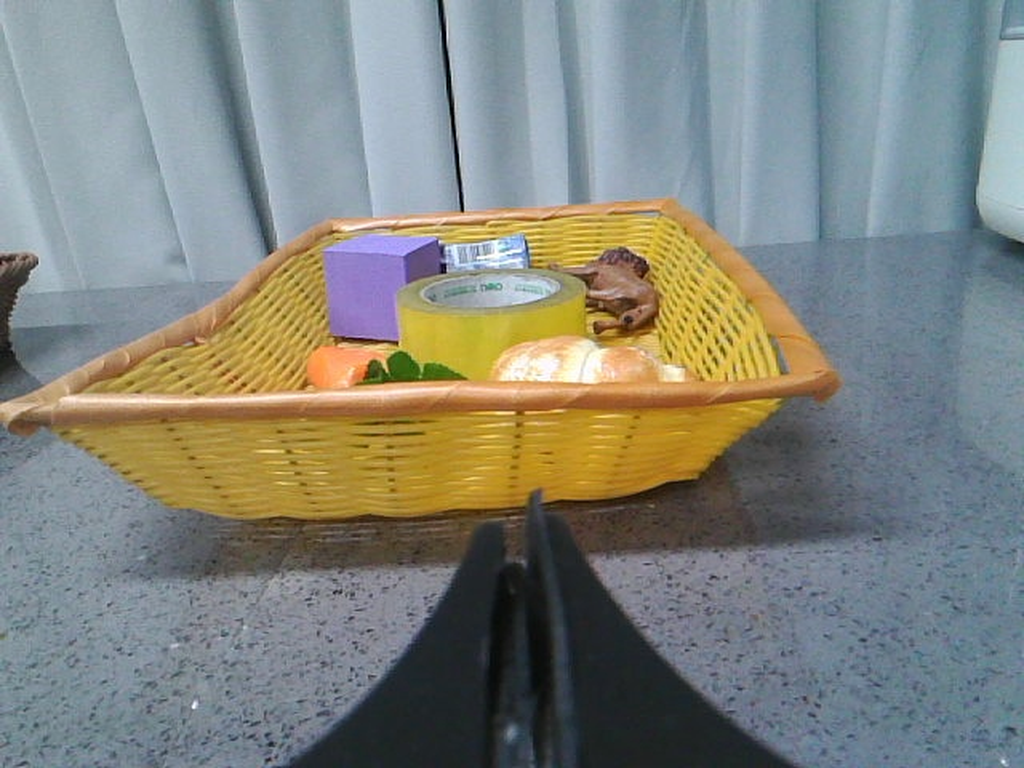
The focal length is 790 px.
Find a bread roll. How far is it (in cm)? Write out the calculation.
Location: (576, 362)
Edges: (498, 360), (658, 360)
Span in the image = 658 - 498 = 160 px
Real span ~ 7.1 cm
Distance from the camera = focal length * real span / span in the image = 790 * 7.1 / 160 = 35.1 cm
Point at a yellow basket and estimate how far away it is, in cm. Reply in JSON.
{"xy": [482, 442], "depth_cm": 27.9}
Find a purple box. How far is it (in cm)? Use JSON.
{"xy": [380, 282], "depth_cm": 51.3}
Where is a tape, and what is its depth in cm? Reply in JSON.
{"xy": [488, 317], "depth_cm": 40.6}
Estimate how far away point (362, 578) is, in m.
0.30
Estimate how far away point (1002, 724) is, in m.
0.21
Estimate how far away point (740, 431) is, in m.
0.29
